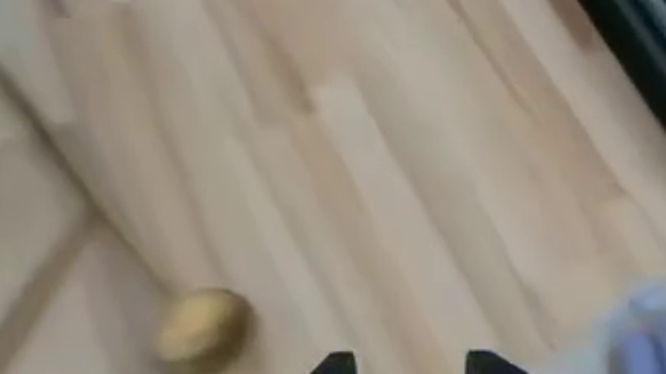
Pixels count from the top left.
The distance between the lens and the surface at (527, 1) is 34.8 centimeters.
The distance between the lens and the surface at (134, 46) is 30.6 centimeters.
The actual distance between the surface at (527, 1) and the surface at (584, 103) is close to 6.3 centimeters.
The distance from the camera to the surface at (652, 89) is 32.6 centimeters.
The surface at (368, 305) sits 26.6 centimeters from the camera.
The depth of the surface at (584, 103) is 32.5 centimeters.
